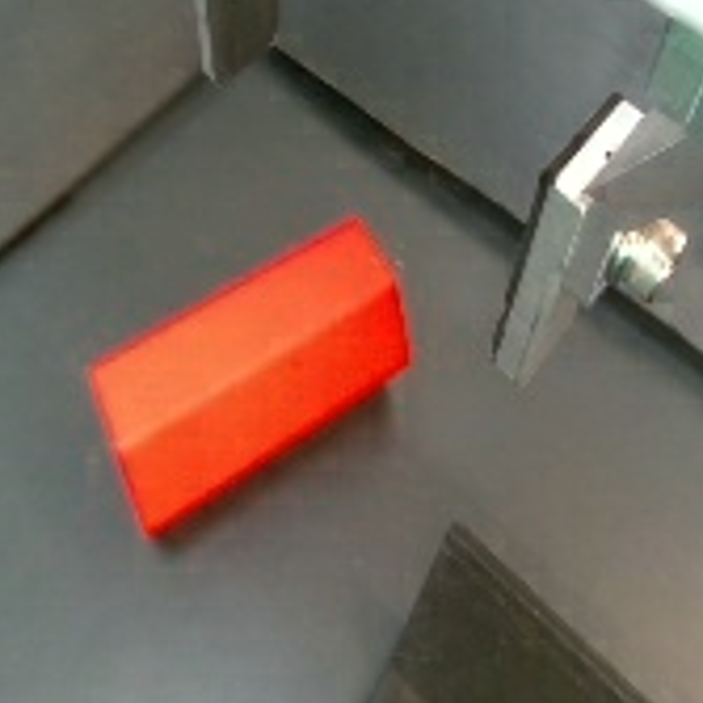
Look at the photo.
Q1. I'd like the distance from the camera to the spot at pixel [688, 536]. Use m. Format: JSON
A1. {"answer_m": 0.239}

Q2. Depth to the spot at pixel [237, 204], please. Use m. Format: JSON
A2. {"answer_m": 0.300}

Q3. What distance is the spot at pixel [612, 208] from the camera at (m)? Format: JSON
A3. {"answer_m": 0.106}

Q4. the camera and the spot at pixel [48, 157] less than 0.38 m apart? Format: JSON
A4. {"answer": true}

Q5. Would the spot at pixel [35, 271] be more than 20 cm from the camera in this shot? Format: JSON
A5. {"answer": true}

